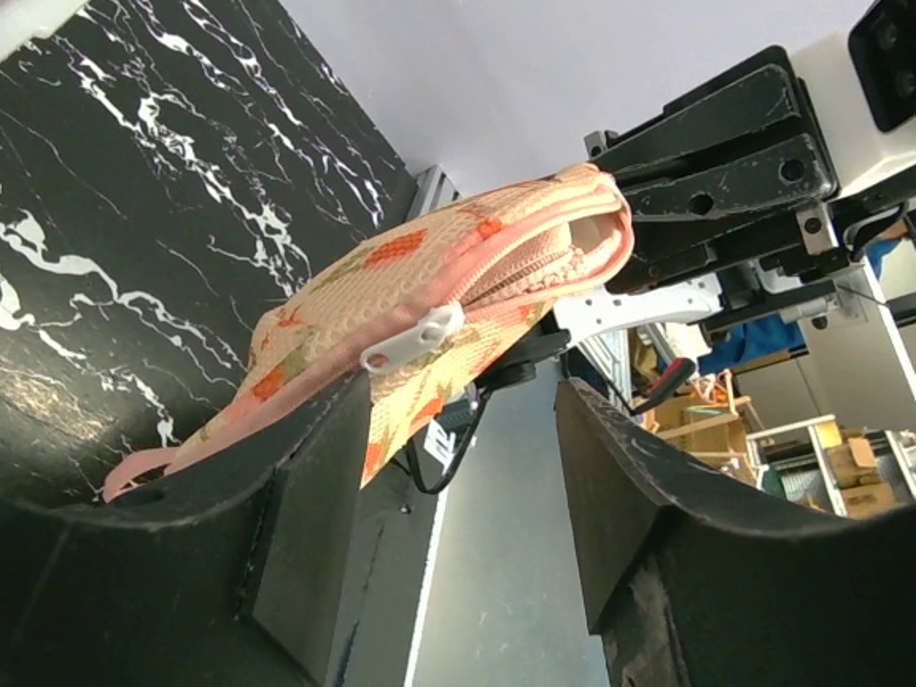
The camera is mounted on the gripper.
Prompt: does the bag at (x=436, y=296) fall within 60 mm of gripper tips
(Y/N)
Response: Y

